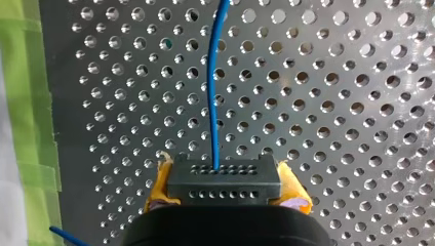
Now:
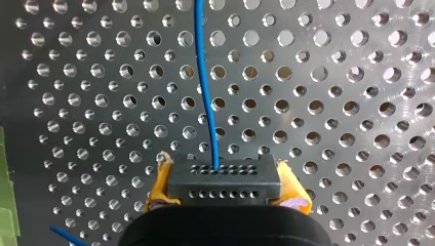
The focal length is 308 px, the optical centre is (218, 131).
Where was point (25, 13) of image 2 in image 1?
out of view
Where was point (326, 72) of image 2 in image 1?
[342, 48]
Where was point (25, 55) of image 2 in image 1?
[73, 28]
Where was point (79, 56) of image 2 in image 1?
[123, 30]
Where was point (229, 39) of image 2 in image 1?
[258, 17]
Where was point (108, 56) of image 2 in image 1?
[149, 31]
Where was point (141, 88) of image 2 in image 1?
[177, 60]
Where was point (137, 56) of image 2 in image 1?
[175, 31]
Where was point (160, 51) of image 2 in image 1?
[196, 27]
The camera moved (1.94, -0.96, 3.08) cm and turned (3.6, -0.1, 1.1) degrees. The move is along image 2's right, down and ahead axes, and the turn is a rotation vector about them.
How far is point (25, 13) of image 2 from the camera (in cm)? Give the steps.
Match in image 1: out of view, so can't triangulate
Estimated depth ≈ 19.9 cm
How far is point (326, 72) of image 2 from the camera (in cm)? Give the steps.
Match in image 1: (342, 48)
Lens distortion: small
Corrected for the turn = (342, 48) rotated by (-3.6, 0.1, -1.1) degrees = (339, 66)
Disparity in x = 339 − 326 = 13 px
Pixels from centre = 339 − 218 = 121 px
Depth = (focal length × move right − pixels from centre × move ahead) ÷ disparity = (308 × 1.94 − 121 × 3.08) ÷ 13 = (597.52 − 372.68) ÷ 13 = 224.84 ÷ 13 = 17.3 cm
